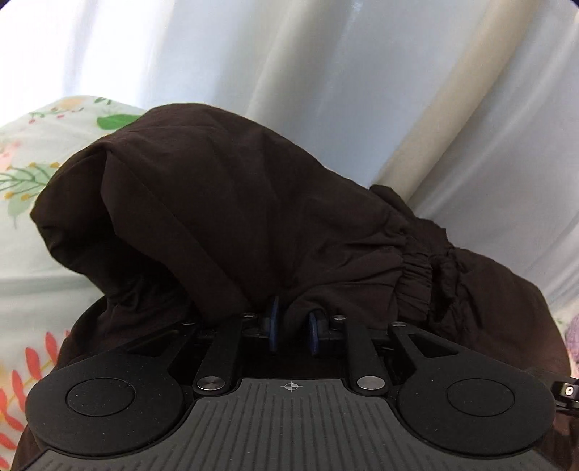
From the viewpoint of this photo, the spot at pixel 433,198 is 39.1 cm away.
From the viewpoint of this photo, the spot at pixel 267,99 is 33.3 cm away.
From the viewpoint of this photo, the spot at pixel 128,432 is 3.9 cm away.
